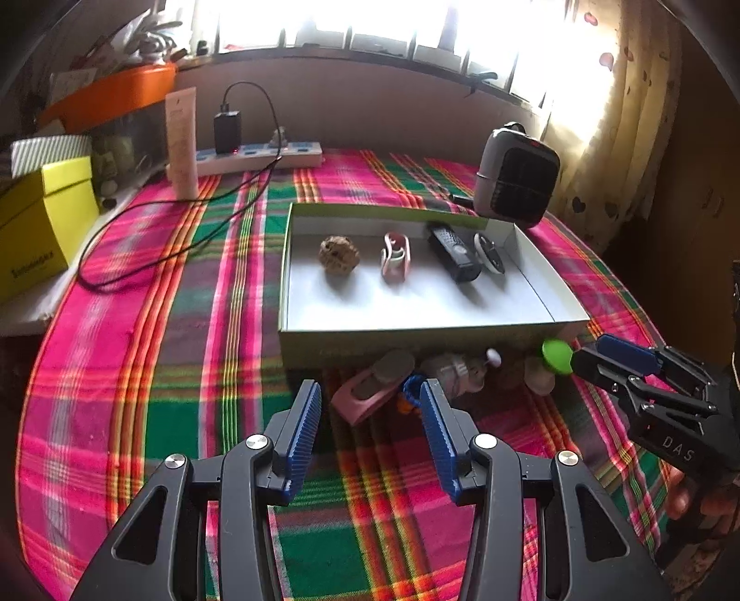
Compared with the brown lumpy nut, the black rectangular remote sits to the right in the photo.
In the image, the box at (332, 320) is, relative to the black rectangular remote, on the left.
